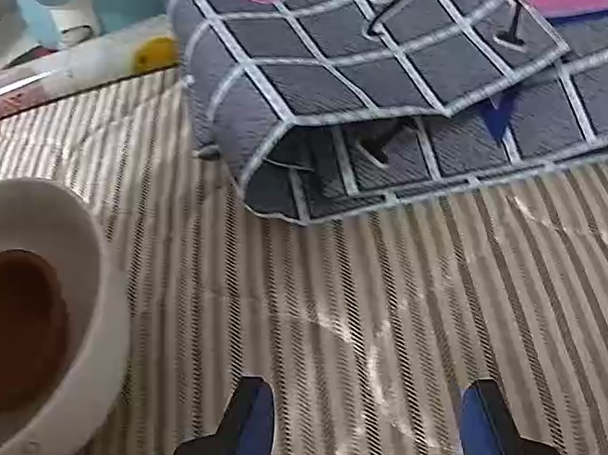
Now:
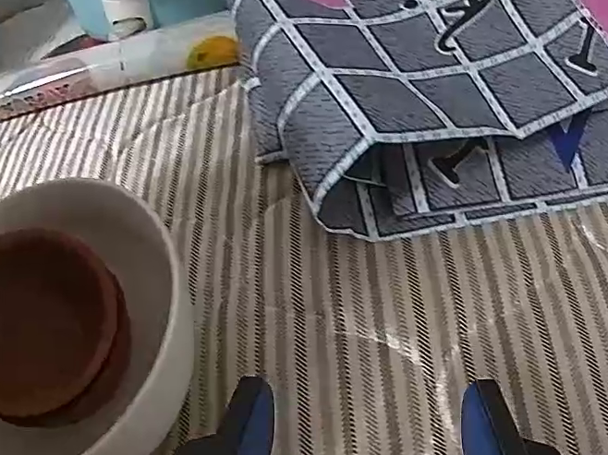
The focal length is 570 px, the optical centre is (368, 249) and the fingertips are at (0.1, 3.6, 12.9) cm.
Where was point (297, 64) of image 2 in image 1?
[223, 57]
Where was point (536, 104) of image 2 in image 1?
[463, 82]
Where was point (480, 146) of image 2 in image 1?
[409, 126]
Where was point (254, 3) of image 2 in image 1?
[187, 2]
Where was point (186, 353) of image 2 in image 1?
[120, 338]
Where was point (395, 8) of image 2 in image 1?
out of view
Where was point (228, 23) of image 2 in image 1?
[166, 25]
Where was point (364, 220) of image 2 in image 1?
[295, 204]
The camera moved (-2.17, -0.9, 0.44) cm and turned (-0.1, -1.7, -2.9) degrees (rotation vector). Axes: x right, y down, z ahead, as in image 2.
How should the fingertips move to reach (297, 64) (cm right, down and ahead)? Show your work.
Match in image 1: (223, 57)
Lens distortion: too large to triangulate
Estimated depth ~ 22.7 cm
Right of the camera ~ -3.0 cm
Down from the camera ~ -7.7 cm
Offset = (right, down, depth) - fingertips = (-3.0, -7.7, 22.7) - (0.1, 3.6, 12.9) = (-3.1, -11.3, 9.8) cm
Between the fingers? no
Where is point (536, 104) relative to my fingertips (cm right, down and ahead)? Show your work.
Match in image 1: (463, 82)
Lens distortion: too large to triangulate
Estimated depth ~ 24.9 cm
Right of the camera ~ 7.7 cm
Down from the camera ~ -6.7 cm
Offset = (right, down, depth) - fingertips = (7.7, -6.7, 24.9) - (0.1, 3.6, 12.9) = (7.6, -10.3, 12.0) cm
Between the fingers? no
